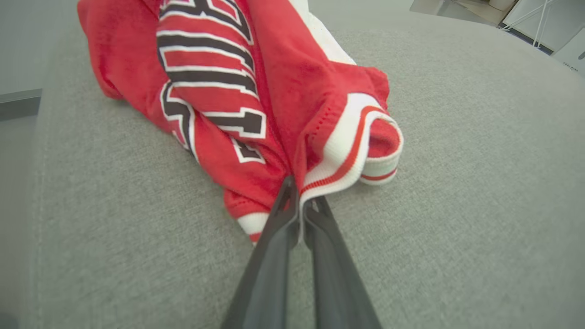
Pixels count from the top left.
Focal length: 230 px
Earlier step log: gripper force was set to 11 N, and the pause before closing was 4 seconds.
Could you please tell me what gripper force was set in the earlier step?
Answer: It was 11 N.
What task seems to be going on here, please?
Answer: The gripper seems to be grasping a red cloth item by its edge, perhaps to move or fold it.
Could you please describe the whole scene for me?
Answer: A red piece of fabric with bold black and white lettering and a white striped edge lies bunched up on a grey, textured surface. Two dark gripper fingers reach in from the bottom and meet at the edge of the fabric. A few indistinct objects are partly visible in the background at the top right.
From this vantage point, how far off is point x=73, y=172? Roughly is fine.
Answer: 104 mm.
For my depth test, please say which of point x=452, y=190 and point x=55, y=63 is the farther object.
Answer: Point x=55, y=63.
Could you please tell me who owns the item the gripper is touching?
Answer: I'm sorry, but the photo can't tell me who owns it.
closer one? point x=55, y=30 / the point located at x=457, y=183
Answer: The point located at x=457, y=183.
